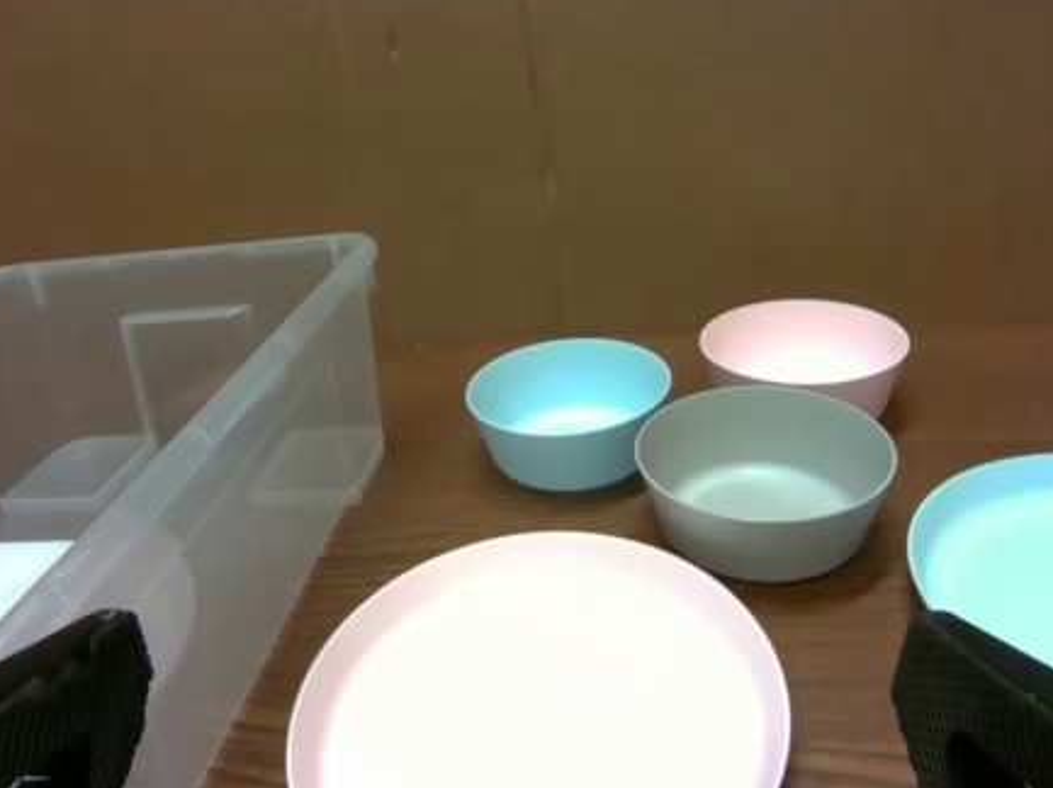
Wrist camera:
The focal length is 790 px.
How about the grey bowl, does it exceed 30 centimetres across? No
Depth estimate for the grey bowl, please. 43.2 centimetres
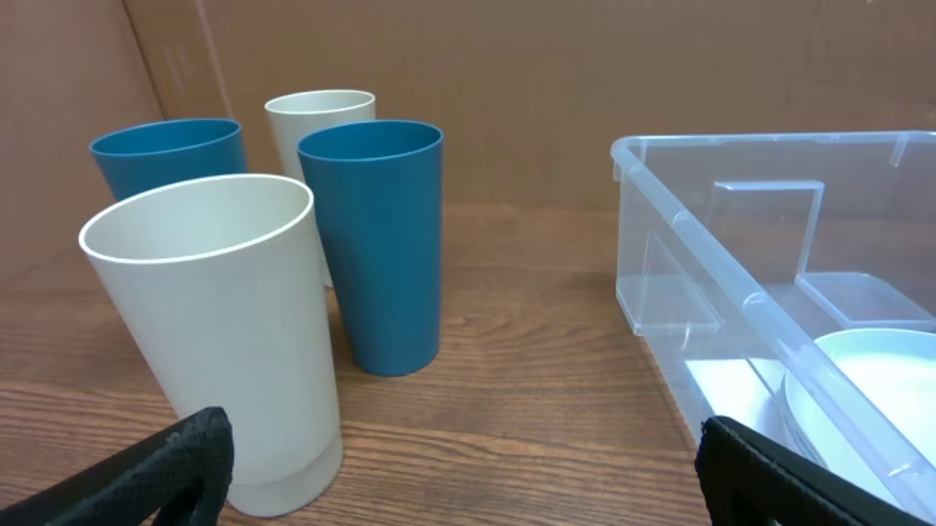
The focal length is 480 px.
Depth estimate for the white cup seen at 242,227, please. 24.6 centimetres
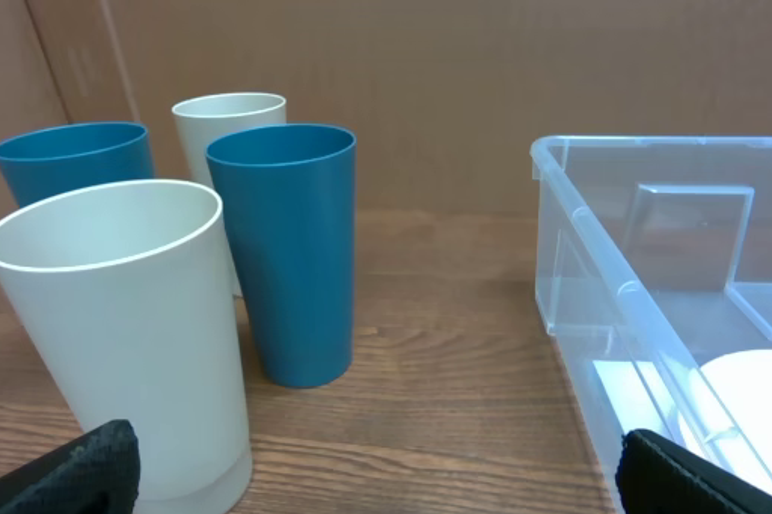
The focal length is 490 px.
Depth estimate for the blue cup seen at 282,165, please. 25.5 centimetres
